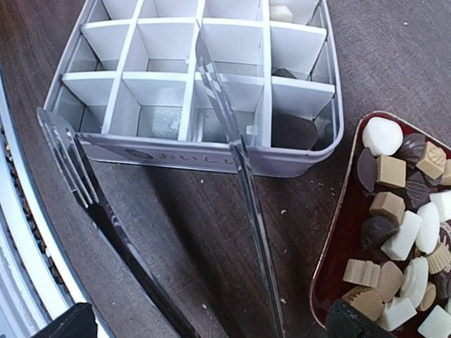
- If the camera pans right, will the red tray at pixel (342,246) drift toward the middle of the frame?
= yes
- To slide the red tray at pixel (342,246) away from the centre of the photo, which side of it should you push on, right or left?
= left
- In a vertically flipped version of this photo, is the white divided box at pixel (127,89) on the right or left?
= left
